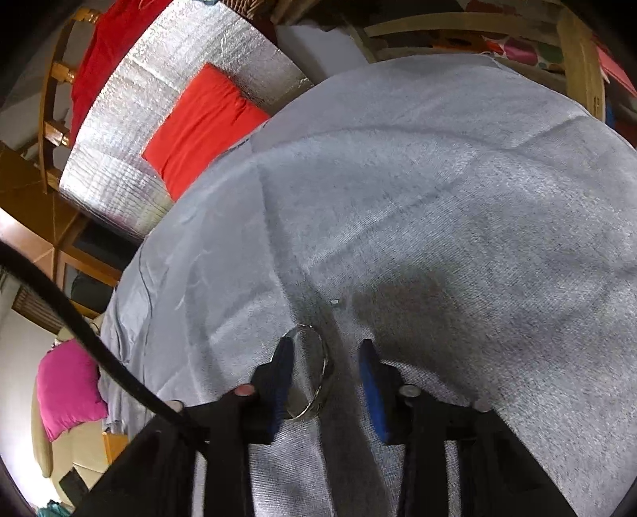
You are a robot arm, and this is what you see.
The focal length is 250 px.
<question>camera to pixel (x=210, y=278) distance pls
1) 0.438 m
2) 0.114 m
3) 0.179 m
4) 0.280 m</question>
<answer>4) 0.280 m</answer>
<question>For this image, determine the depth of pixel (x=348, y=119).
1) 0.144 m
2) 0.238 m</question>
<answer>2) 0.238 m</answer>
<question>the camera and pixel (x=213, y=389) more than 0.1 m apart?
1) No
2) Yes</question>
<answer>2) Yes</answer>
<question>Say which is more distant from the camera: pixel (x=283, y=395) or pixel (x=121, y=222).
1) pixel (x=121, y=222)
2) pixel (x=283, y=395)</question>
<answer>1) pixel (x=121, y=222)</answer>
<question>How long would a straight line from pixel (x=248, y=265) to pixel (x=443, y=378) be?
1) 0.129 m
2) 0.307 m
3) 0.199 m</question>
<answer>3) 0.199 m</answer>
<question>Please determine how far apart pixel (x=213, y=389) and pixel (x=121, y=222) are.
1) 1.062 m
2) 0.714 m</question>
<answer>1) 1.062 m</answer>
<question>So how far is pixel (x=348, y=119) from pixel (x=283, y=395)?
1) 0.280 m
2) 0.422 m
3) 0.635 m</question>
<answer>1) 0.280 m</answer>
